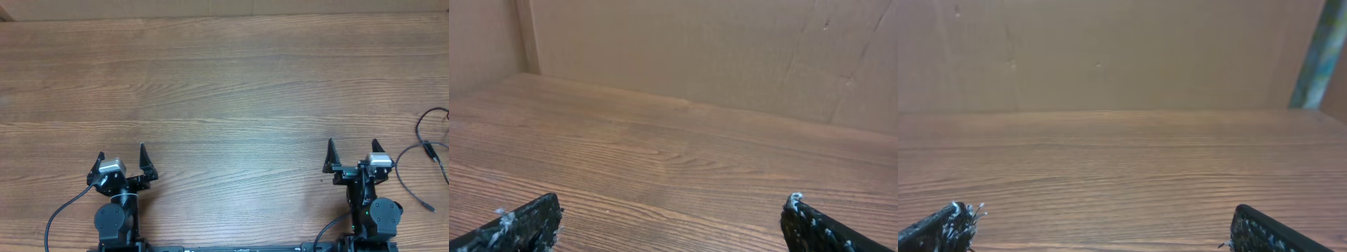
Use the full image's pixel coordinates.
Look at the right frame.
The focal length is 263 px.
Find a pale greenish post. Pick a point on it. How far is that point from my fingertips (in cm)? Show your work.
Where the fingertips would meet: at (1104, 217), depth ≈ 9.5 cm
Pale greenish post: at (1326, 42), depth ≈ 59.0 cm
Ahead = object depth - fingertip depth = 59.0 - 9.5 = 49.5 cm
Right of the fingertips ≈ 50.2 cm
Down from the fingertips ≈ -21.3 cm
Straight-line distance = sqrt(ahead^2 + right^2 + down^2) = sqrt(49.5^2 + 50.2^2 + (-21.3)^2) = 73.6 cm
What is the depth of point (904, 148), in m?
0.480
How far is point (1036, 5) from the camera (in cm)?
54.1
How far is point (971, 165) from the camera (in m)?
0.436
